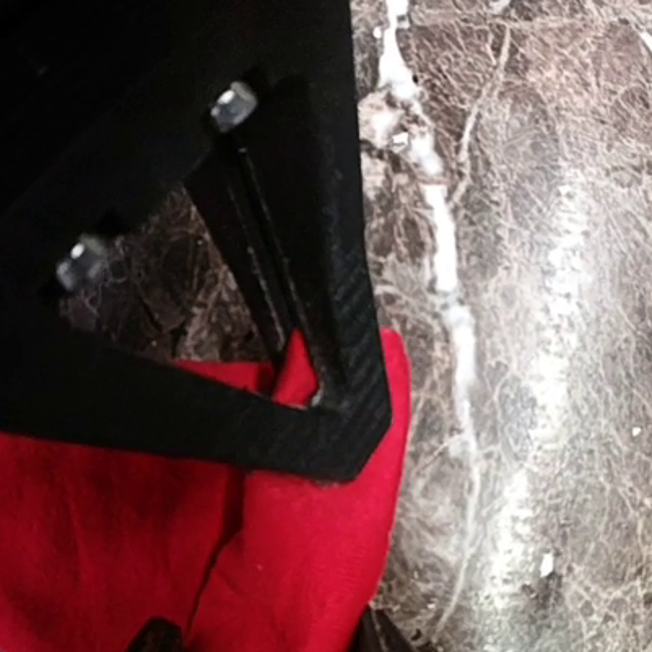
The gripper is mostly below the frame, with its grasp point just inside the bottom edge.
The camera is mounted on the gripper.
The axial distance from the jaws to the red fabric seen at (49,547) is 2.1 cm.
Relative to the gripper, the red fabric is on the left.
